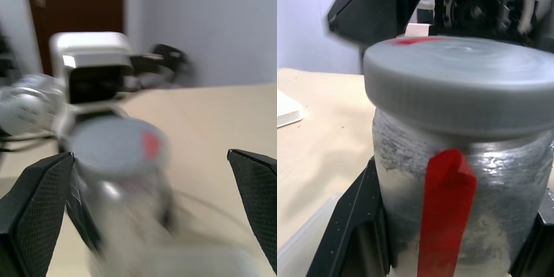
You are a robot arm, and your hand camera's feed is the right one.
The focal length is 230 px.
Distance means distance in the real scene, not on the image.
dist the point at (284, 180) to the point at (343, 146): 8.7 centimetres
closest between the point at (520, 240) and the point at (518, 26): the point at (520, 240)
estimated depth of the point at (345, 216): 6.1 centimetres
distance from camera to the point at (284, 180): 26.8 centimetres
